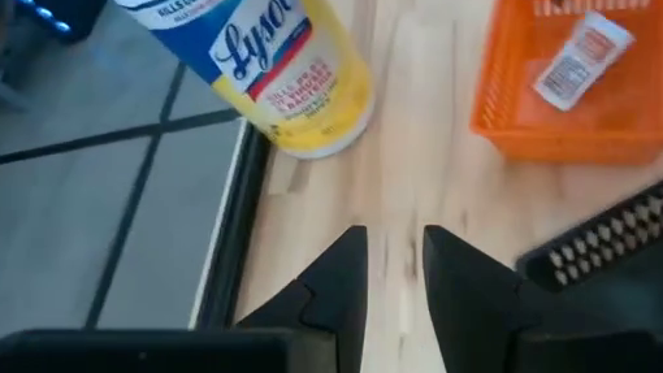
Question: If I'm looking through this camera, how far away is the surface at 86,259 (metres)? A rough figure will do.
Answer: 1.94 m

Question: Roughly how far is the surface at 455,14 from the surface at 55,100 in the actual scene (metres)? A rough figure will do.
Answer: 3.20 m

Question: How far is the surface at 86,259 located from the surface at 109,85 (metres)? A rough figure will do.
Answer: 1.19 m

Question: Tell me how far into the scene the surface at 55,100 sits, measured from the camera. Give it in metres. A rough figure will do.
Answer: 2.89 m

